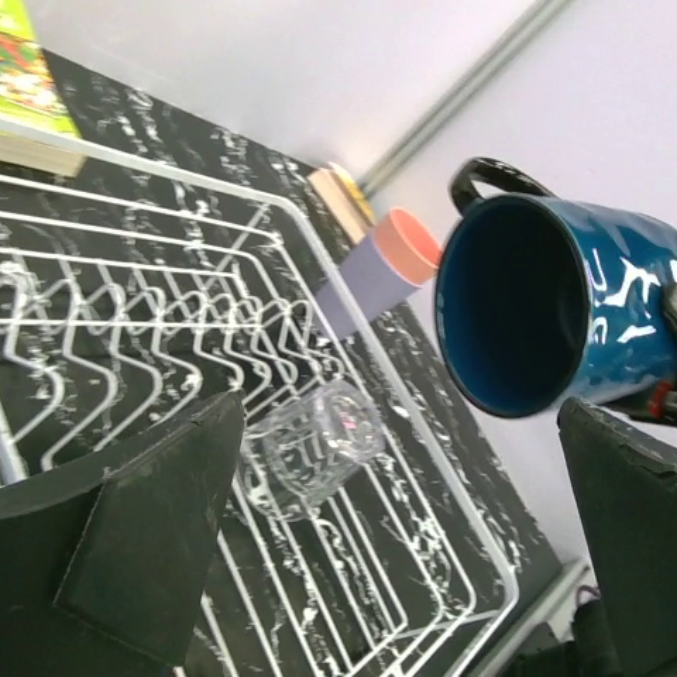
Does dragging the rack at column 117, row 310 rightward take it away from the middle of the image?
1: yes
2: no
2: no
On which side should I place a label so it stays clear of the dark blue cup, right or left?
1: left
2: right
1: left
